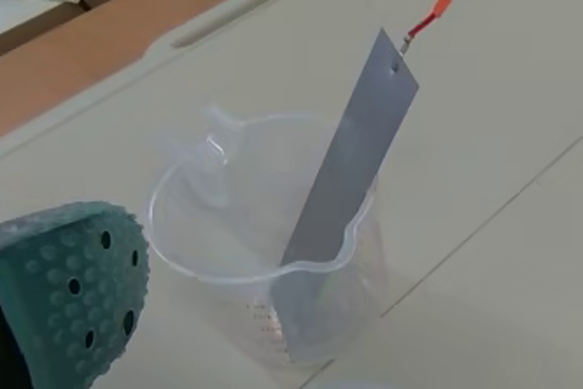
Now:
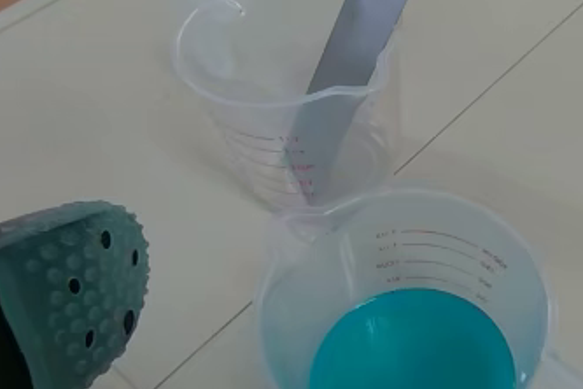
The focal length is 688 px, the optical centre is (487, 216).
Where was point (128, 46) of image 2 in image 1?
[134, 166]
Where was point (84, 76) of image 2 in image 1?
[88, 197]
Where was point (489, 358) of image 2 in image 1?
out of view
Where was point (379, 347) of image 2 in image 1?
out of view
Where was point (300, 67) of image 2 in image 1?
[288, 206]
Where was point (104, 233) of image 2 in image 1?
on the gripper
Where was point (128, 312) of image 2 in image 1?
on the gripper
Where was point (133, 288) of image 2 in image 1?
on the gripper
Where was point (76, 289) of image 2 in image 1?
on the gripper
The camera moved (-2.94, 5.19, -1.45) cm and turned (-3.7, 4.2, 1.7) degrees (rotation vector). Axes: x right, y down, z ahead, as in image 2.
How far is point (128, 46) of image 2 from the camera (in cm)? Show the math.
Match in image 1: (134, 166)
Lens distortion: small
Without the rotation = (134, 166) rotated by (3.7, -4.2, -1.7) degrees = (63, 130)
Parallax in y = 130 - 46 = 84 px
Pixels from centre = 130 - 216 = -86 px
Depth = (focal length * move down - pixels from centre * move ahead) / parallax = (688 * 5.19 - (-86) * (-1.45)) / 84 = (3570.72 - 124.7) / 84 = 3446.02 / 84 = 41.0 cm
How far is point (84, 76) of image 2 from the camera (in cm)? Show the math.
Match in image 1: (88, 197)
Lens distortion: small
Without the rotation = (88, 197) rotated by (3.7, -4.2, -1.7) degrees = (15, 164)
Parallax in y = 164 - 76 = 88 px
Pixels from centre = 164 - 216 = -52 px
Depth = (focal length * move down - pixels from centre * move ahead) / parallax = (688 * 5.19 - (-52) * (-1.45)) / 88 = (3570.72 - 75.4) / 88 = 3495.32 / 88 = 39.7 cm
